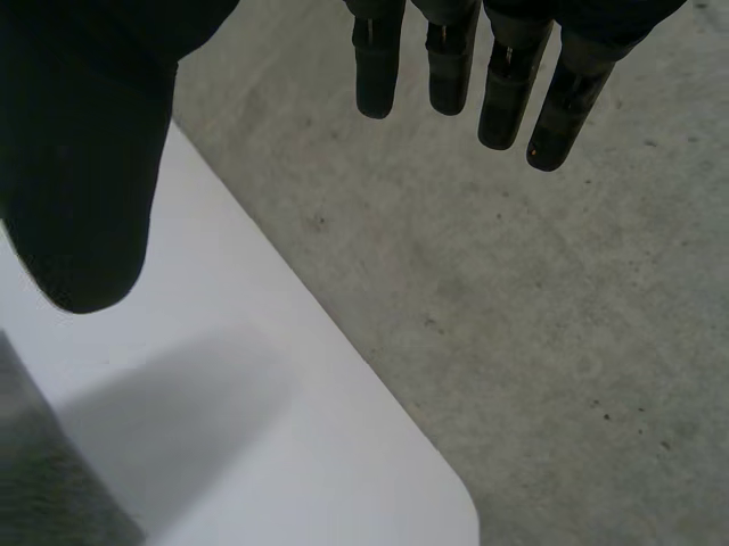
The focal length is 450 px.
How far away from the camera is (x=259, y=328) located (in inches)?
19.15

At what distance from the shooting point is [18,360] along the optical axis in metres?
0.283

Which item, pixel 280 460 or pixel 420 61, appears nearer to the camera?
pixel 280 460

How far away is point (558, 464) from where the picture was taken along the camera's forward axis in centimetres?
59.2

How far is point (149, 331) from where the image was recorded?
37.0cm

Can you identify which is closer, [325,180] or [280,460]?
[280,460]

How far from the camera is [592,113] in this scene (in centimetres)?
51.8

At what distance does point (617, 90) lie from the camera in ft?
1.672

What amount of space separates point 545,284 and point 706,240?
0.182 meters

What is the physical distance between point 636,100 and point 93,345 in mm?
595

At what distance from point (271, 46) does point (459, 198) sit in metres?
0.324

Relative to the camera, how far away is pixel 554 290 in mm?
559

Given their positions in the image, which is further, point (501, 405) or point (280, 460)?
point (501, 405)

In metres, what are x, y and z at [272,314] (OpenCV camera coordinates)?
(-0.102, 0.053, 0.523)

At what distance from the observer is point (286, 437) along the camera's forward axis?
0.415 metres

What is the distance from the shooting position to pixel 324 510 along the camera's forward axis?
394 mm

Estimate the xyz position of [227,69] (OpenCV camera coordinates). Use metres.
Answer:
(-0.185, -0.277, 0.619)

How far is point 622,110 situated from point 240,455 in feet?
1.774

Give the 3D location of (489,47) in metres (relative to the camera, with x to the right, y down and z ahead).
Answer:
(0.154, -0.265, 0.532)

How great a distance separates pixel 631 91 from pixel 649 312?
0.852ft

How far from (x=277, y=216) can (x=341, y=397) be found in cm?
26.7
